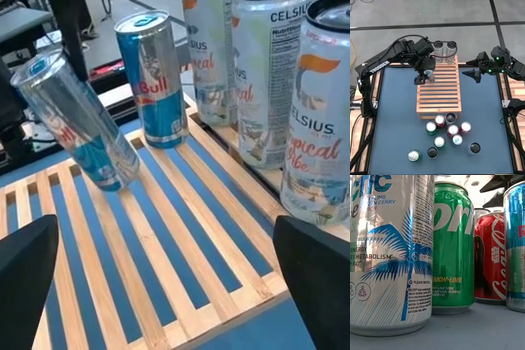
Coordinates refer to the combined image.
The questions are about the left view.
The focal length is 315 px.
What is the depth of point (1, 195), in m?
0.371
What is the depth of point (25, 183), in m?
0.377
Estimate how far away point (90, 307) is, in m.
0.253
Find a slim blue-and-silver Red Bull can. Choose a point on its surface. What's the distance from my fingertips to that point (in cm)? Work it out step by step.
Where the fingertips would meet: at (171, 229), depth ≈ 10.9 cm
Slim blue-and-silver Red Bull can: at (77, 134), depth ≈ 27.5 cm
Ahead = object depth − fingertip depth = 27.5 − 10.9 = 16.6 cm
Right of the fingertips ≈ -6.6 cm
Down from the fingertips ≈ -5.6 cm
Straight-line distance = √(ahead² + right² + down²) = √(16.6² + (-6.6)² + (-5.6)²) = 18.7 cm
